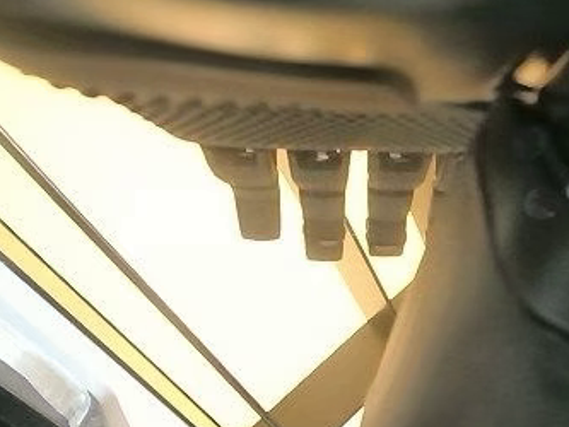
what is distance of point (228, 130) to the camera
I need it in centimetres. Leave out the unit.
8.5
Are the camera and point (62, 69) separated by more than 5cm?
yes
Give me the depth of point (67, 424). I need it in centimetres. Leave out the unit.
35.9
Compute the depth of point (402, 364) in camera coordinates. I need it in centimetres. Leave out the unit.
6.4
Compute the depth of point (224, 123) in camera coordinates. I need it in centimetres. Leave out the unit.
8.3
So how far is point (67, 424) from point (62, 69)? I need it in centimetres. Leave out the unit.
34.6
